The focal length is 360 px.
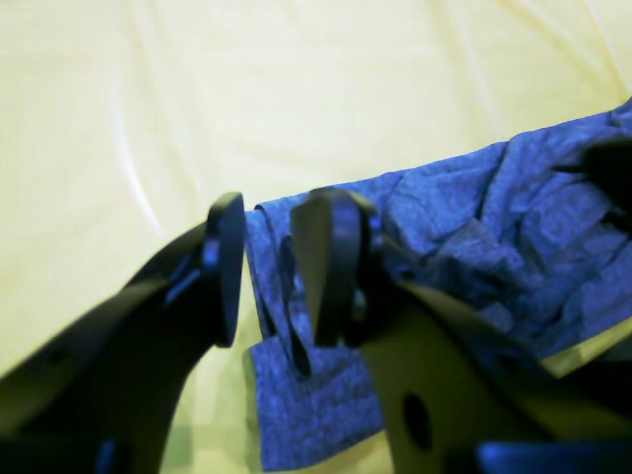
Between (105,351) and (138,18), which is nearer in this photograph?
(105,351)

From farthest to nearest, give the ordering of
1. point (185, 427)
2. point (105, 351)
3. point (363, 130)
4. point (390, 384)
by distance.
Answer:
point (363, 130)
point (185, 427)
point (390, 384)
point (105, 351)

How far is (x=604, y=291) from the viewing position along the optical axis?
0.35m

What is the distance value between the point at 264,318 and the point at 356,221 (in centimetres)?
14.1

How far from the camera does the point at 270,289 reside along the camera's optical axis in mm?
215

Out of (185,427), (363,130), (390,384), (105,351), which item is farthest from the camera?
(363,130)

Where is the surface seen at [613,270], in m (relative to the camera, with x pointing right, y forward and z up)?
(0.288, 0.364, -0.032)

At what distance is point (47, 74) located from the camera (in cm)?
18.7

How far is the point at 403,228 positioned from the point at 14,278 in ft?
0.77

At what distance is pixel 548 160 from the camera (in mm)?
346

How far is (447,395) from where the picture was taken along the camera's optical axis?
67mm

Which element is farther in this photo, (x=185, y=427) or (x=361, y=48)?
(x=361, y=48)

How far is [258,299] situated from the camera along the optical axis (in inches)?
8.45

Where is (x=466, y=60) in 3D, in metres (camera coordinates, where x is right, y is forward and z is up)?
(0.133, 0.330, 0.158)

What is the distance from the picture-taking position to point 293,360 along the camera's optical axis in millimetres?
205

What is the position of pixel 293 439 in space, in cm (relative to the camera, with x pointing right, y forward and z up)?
(-1.3, 19.5, -11.2)

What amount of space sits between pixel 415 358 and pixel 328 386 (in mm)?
146

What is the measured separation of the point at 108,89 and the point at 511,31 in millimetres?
369

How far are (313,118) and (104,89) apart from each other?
132mm

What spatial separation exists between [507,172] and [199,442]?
0.31m

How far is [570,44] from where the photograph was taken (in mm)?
401

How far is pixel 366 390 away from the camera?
0.22 metres

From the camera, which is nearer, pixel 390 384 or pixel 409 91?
pixel 390 384
